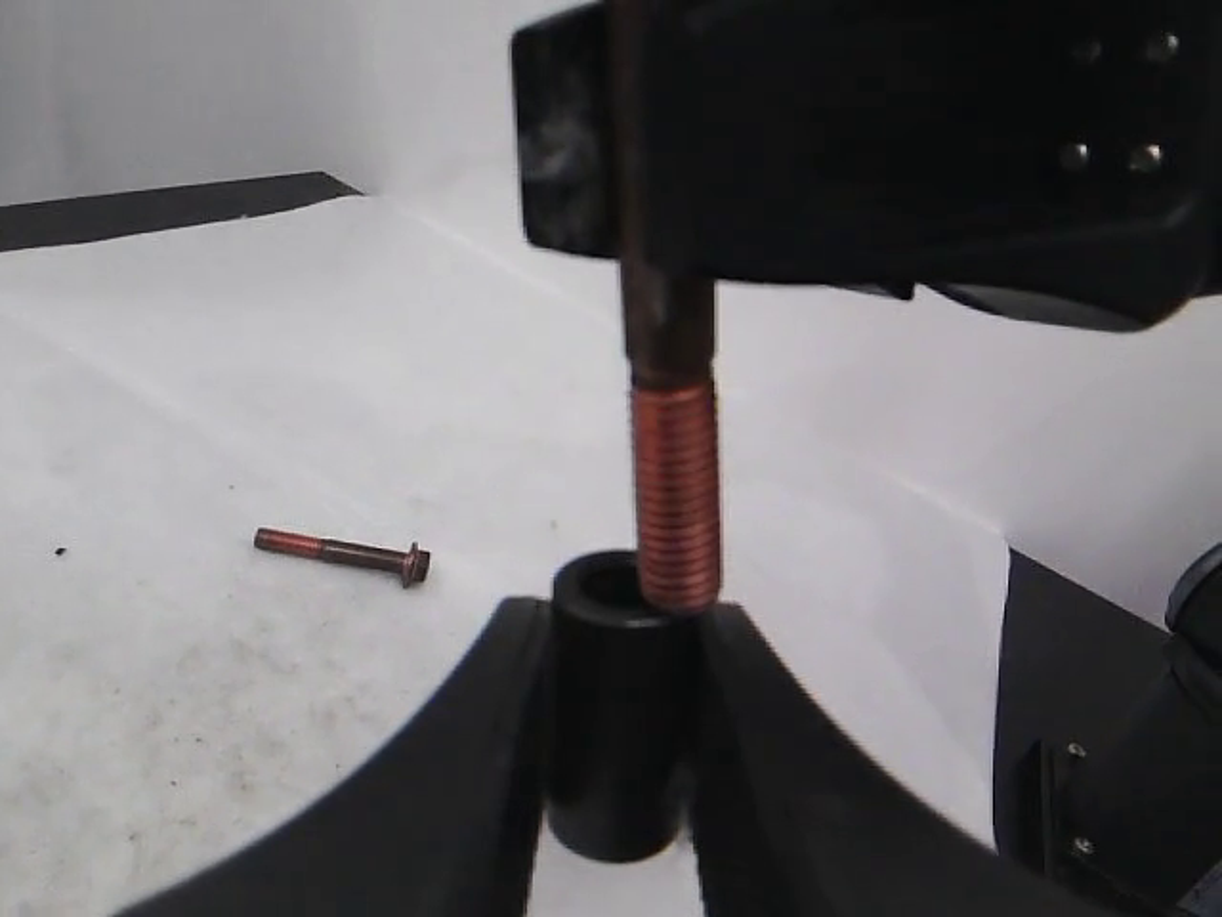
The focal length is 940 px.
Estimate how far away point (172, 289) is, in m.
0.570
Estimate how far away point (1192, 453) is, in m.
0.631
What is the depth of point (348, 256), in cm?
71.2
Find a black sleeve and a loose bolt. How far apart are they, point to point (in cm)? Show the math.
Black sleeve: at (621, 717), depth: about 10.6 cm
Loose bolt: at (348, 554), depth: about 41.4 cm
Offset across the image: about 12.0 cm
Depth offset = 41.4 - 10.6 = 30.8 cm
Distance = sqrt(offset across the image^2 + depth offset^2) = sqrt(12.0^2 + 30.8^2) = 33.1 cm
